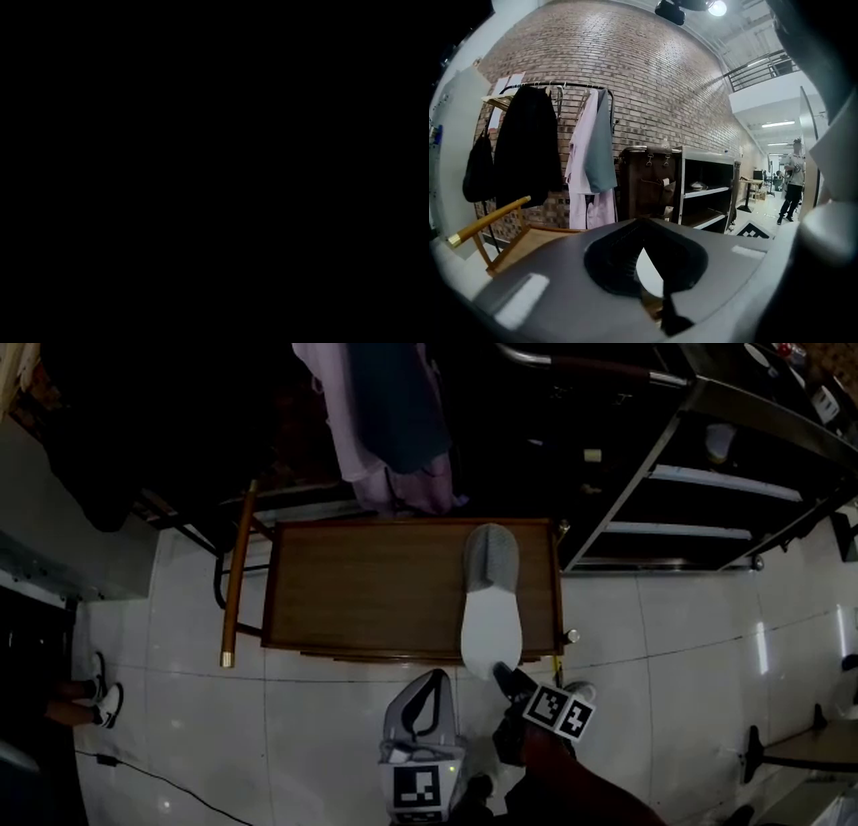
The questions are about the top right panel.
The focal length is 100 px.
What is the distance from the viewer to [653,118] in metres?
1.025

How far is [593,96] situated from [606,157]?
0.315 m

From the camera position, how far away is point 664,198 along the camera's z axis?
539 millimetres

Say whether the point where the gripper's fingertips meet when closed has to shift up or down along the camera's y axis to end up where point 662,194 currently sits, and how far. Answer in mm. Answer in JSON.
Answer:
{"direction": "down", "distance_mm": 80}

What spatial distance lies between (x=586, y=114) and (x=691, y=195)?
77.5 centimetres

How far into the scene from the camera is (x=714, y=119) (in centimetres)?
159.0

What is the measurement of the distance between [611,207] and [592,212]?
0.376 feet

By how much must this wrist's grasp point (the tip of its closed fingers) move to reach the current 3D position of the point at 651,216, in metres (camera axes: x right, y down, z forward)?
(0.034, 0.207, 0.428)

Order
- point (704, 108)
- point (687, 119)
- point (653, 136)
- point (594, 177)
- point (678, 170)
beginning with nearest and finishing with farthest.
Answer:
point (594, 177) → point (678, 170) → point (653, 136) → point (687, 119) → point (704, 108)

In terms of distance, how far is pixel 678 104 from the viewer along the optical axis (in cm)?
117.7

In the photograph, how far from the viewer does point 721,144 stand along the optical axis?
1686mm

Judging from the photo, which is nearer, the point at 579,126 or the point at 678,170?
the point at 579,126

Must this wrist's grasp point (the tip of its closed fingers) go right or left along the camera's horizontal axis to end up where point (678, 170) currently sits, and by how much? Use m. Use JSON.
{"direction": "right", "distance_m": 0.205}

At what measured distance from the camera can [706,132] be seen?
1.440 m

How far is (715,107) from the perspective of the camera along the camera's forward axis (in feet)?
5.341

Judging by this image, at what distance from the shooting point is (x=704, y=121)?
1419 mm

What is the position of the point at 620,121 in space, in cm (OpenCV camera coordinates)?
(-21.9, -45.8, 87.9)

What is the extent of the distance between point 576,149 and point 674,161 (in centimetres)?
51.5

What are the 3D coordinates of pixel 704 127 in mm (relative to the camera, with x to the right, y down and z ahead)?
(986, -684, 1424)

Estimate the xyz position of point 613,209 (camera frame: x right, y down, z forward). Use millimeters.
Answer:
(-160, 211, 507)

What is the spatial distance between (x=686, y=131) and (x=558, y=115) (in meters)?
1.400

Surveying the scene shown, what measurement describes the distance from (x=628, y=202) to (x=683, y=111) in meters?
1.345

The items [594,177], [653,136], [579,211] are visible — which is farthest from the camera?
[653,136]

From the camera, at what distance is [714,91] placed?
1.660 m

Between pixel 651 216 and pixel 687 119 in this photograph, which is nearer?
pixel 651 216

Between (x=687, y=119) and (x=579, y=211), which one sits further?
(x=687, y=119)

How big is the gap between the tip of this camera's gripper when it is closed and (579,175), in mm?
364
